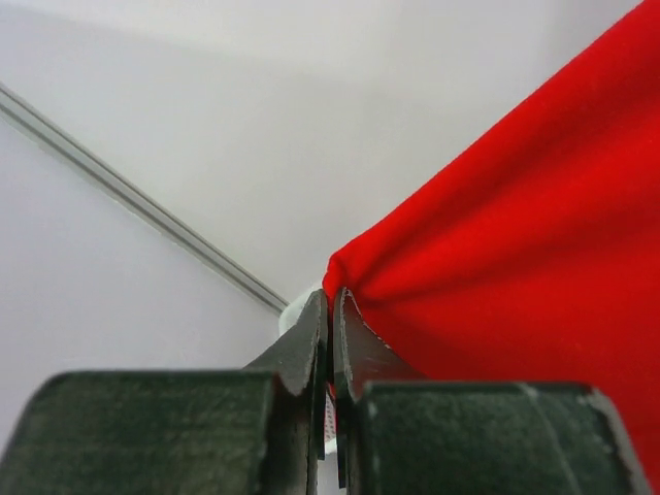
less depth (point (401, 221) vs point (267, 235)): point (401, 221)
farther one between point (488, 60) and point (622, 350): point (488, 60)
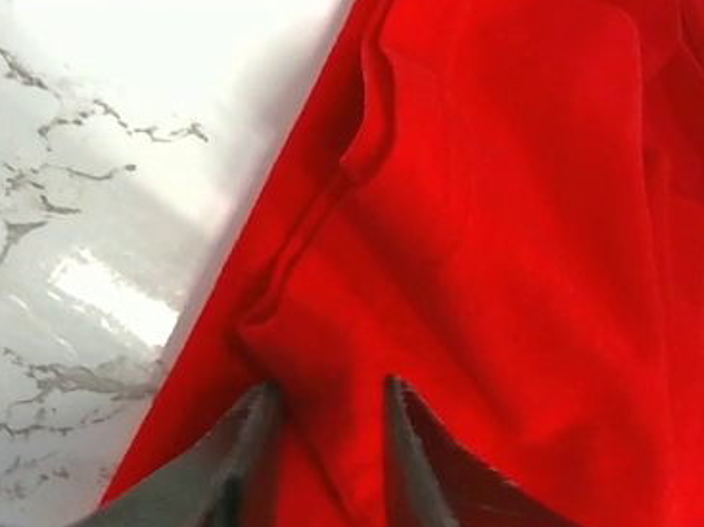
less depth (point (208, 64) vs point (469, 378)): point (208, 64)
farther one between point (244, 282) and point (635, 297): point (635, 297)
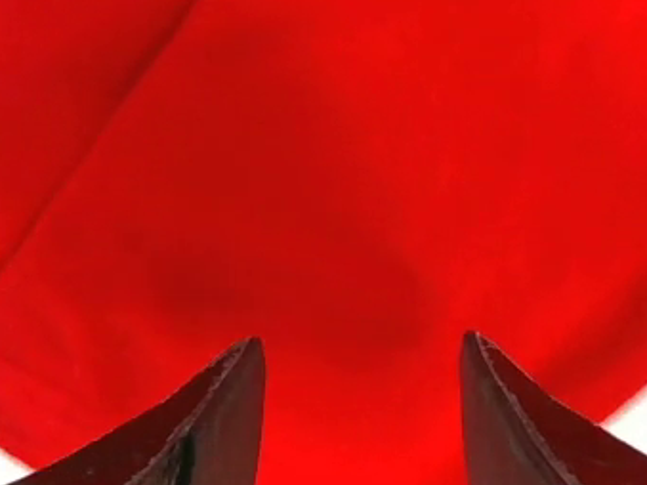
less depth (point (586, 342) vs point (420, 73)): point (420, 73)
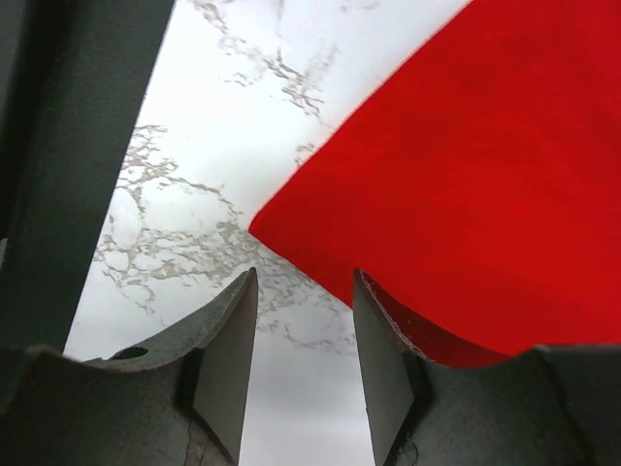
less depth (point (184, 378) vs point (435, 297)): point (184, 378)
